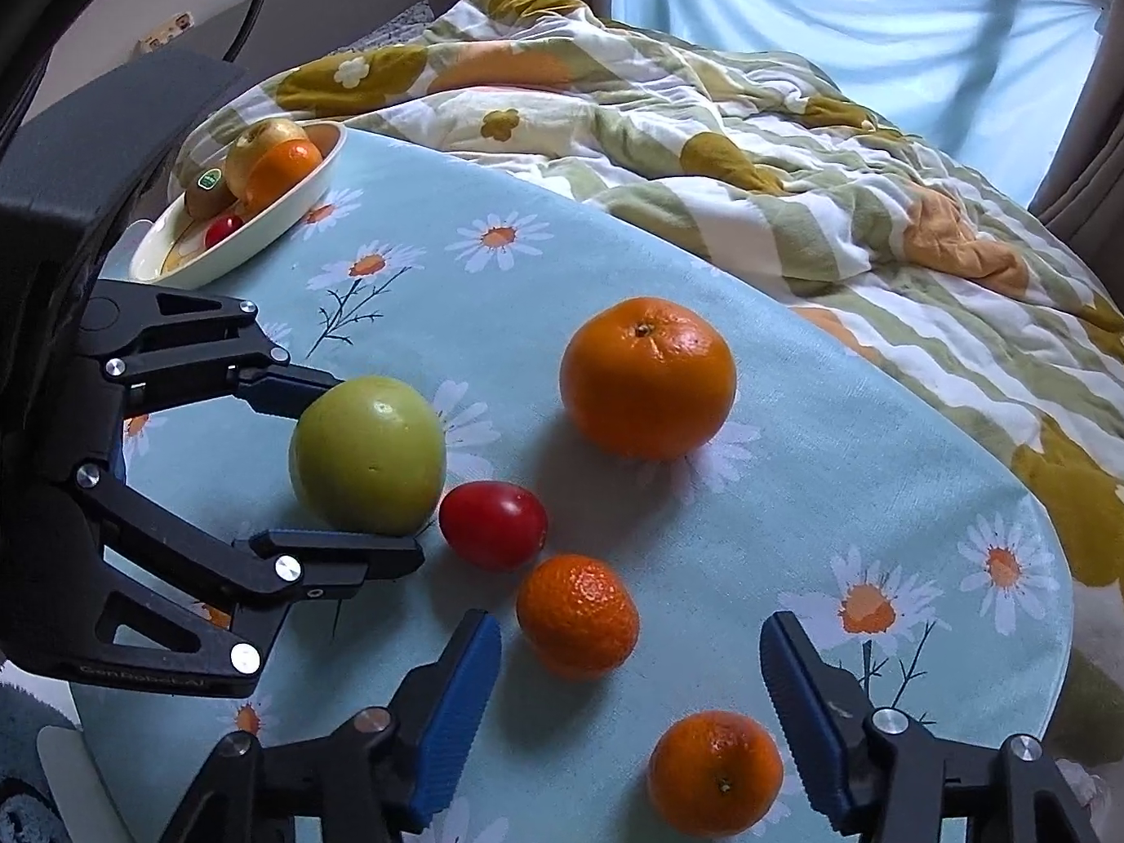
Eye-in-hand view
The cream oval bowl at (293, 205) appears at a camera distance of 8.8 inches.
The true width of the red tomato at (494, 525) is 1.3 inches.
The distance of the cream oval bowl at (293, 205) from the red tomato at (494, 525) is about 10.5 inches.
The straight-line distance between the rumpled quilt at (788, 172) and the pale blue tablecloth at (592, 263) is 23.8 inches.
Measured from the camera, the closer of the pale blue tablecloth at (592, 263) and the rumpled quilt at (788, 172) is the pale blue tablecloth.
